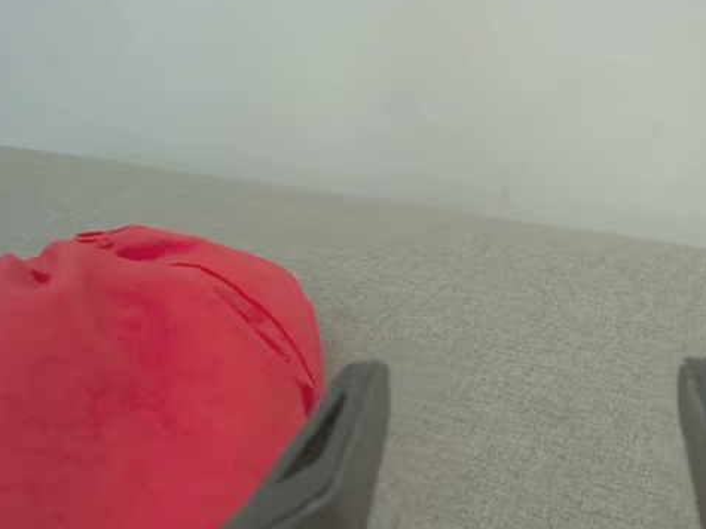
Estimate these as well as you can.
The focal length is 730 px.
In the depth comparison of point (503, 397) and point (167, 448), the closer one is point (167, 448).
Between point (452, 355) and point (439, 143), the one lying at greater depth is point (439, 143).
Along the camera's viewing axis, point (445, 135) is 587 millimeters out.
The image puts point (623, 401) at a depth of 256 millimeters.
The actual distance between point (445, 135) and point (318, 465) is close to 520 millimeters.
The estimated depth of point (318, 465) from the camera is 89 millimeters.
